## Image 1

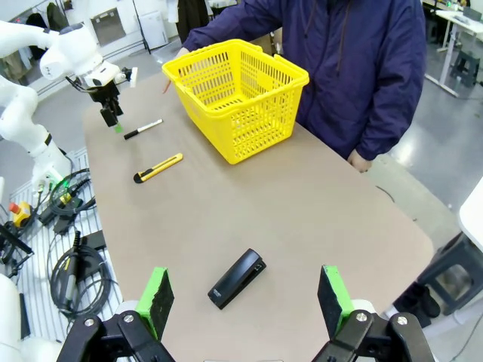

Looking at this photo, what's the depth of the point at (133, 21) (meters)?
3.375
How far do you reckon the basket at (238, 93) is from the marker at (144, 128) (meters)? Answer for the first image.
0.324
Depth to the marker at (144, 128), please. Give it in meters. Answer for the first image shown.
0.828
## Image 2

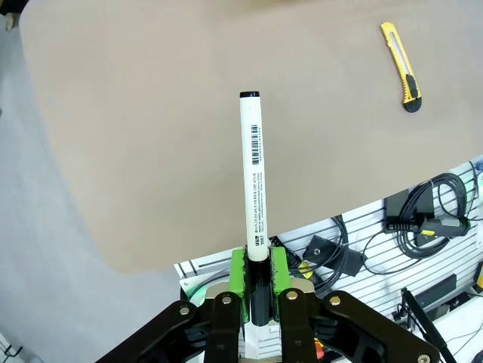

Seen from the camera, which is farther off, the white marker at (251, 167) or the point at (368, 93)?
point at (368, 93)
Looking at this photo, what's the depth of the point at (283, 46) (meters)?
0.353
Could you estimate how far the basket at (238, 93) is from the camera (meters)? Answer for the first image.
0.864
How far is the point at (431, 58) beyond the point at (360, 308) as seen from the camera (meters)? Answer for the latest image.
0.245
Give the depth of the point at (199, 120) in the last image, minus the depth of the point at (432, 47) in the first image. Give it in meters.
-2.800
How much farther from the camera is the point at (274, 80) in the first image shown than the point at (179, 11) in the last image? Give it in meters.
0.338
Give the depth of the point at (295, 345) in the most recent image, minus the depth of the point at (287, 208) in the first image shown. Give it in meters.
-0.502
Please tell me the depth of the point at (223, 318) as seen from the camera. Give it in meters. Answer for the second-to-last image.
0.445
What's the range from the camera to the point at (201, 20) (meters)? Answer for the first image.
2.047
